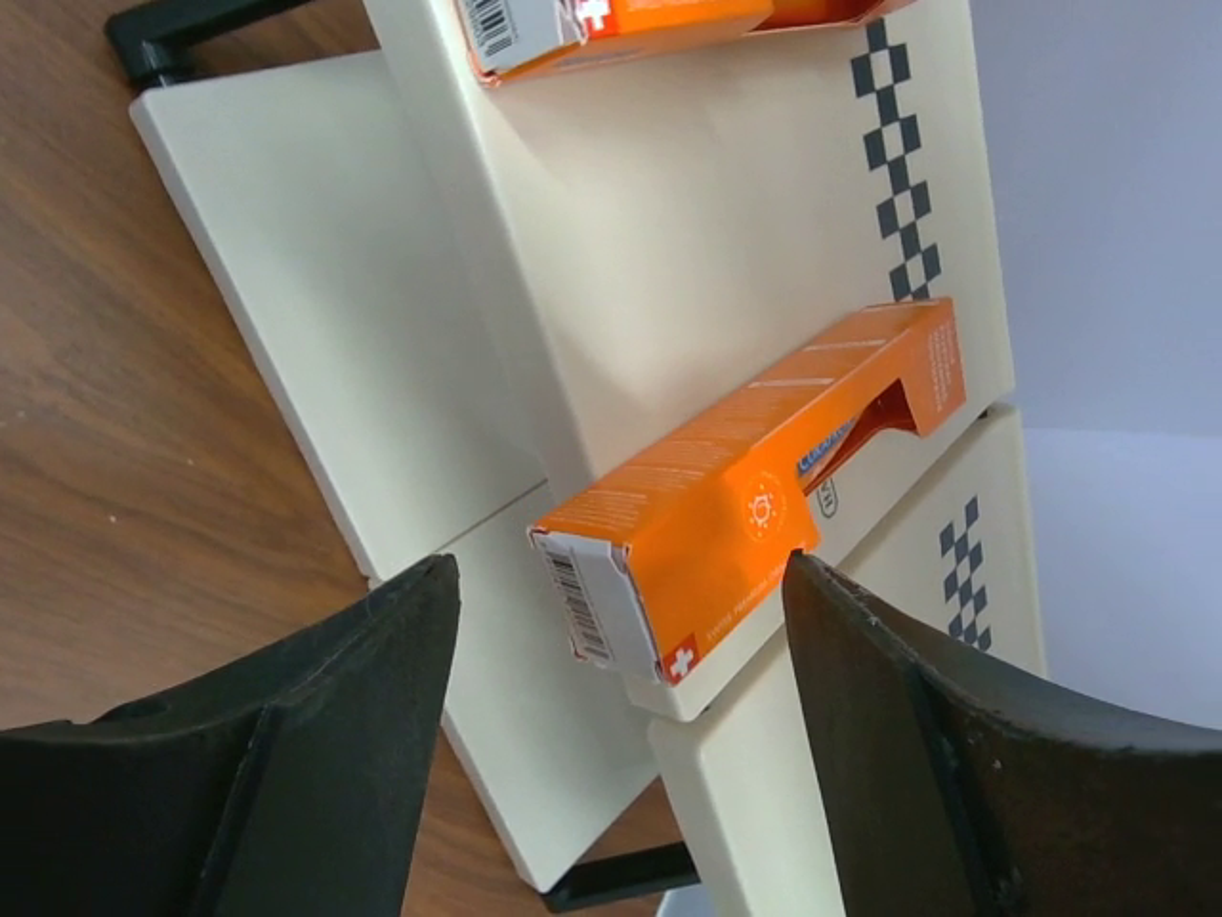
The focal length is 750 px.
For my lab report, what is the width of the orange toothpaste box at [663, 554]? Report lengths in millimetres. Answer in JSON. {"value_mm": 45}
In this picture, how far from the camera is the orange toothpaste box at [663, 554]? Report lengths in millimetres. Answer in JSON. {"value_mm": 157}
